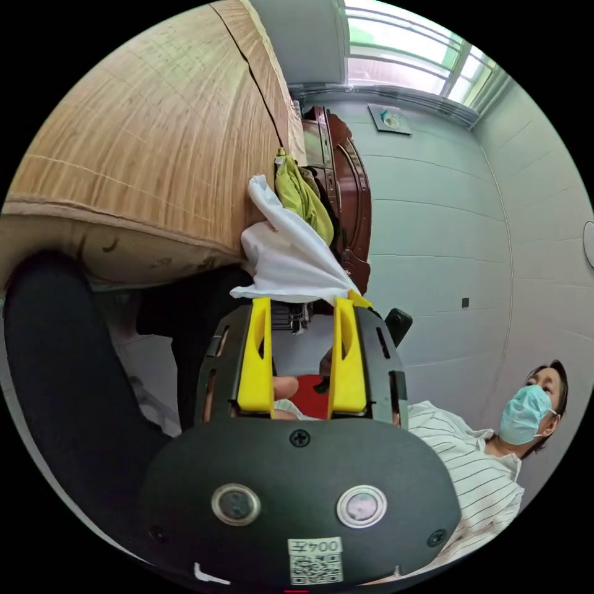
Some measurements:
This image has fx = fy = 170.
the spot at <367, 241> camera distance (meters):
1.62
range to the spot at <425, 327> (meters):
1.67
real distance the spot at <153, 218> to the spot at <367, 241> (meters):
1.78
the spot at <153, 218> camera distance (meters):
0.18
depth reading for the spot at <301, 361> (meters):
2.09
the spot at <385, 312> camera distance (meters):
1.73
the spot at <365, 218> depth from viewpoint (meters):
1.59
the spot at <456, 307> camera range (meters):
1.56
